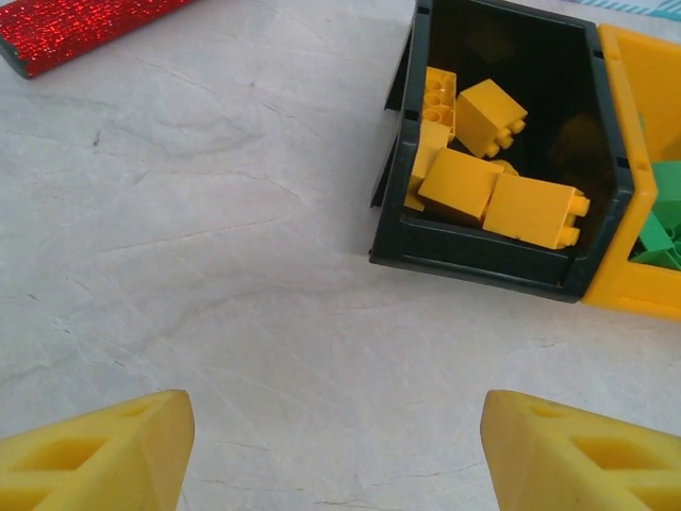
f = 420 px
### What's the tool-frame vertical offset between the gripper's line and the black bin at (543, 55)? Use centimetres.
up by 7.2cm

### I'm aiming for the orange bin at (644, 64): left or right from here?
right

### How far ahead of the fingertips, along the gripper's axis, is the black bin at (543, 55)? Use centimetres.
24.8cm

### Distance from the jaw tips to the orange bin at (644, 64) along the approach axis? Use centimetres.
23.6cm

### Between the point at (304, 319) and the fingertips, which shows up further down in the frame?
the fingertips

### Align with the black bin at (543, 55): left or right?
right

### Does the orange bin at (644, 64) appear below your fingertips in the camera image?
no

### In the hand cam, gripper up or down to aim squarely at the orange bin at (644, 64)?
up

